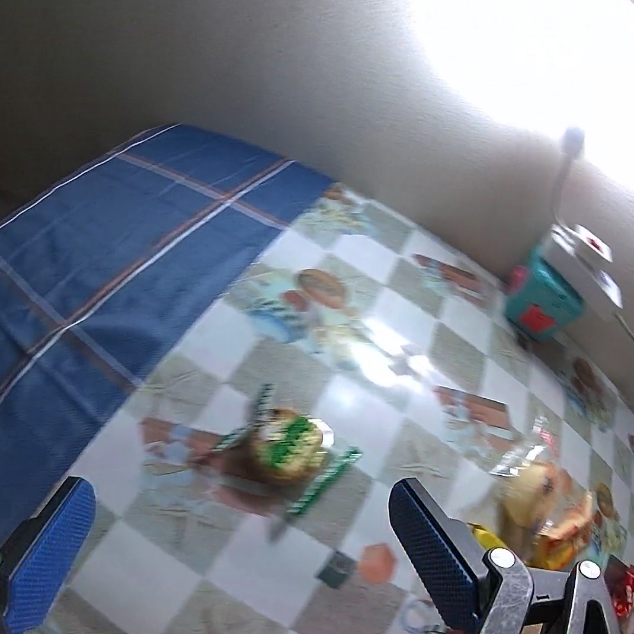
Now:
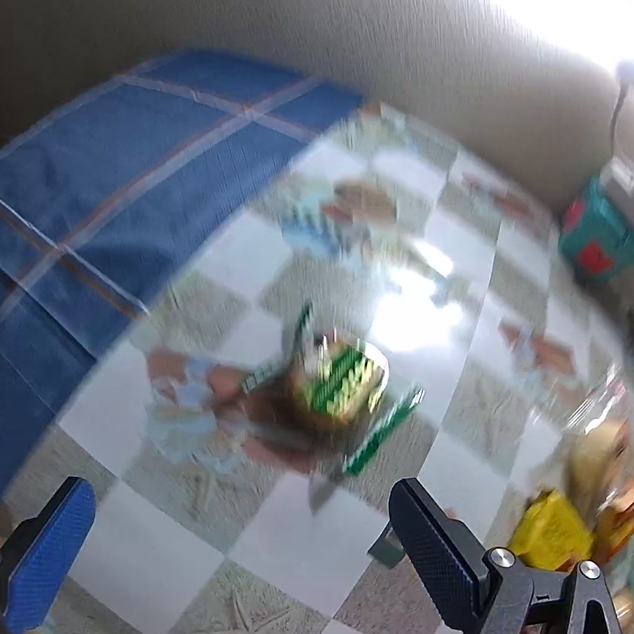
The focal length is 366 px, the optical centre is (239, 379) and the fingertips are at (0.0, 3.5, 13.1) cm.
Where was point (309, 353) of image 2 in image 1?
[268, 421]
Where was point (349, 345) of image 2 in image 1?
[300, 414]
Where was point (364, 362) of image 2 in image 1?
[312, 428]
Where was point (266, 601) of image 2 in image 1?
[236, 613]
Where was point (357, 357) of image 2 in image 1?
[306, 424]
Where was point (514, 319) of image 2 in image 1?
[450, 382]
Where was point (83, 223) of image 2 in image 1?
[85, 303]
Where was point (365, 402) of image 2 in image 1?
[312, 459]
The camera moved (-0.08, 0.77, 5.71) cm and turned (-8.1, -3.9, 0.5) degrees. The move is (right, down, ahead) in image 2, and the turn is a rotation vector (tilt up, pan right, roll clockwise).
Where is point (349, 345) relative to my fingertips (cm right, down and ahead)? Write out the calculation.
Match in image 1: (300, 414)
Lens distortion: too large to triangulate
Depth ≈ 18.4 cm
Right of the camera ≈ 5.7 cm
Down from the camera ≈ -1.8 cm
From the fingertips = (right, down, depth) − fingertips = (5.7, -1.8, 18.4) − (0.0, 3.5, 13.1) = (5.7, -5.3, 5.3) cm
Between the fingers? no
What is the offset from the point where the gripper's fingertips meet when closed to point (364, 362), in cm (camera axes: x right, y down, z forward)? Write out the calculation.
Match in image 1: (312, 428)
Lens distortion: too large to triangulate
Depth ≈ 18.1 cm
Right of the camera ≈ 6.5 cm
Down from the camera ≈ -0.8 cm
From the fingertips = (right, down, depth) − fingertips = (6.5, -0.8, 18.1) − (0.0, 3.5, 13.1) = (6.5, -4.3, 5.0) cm
Between the fingers? no
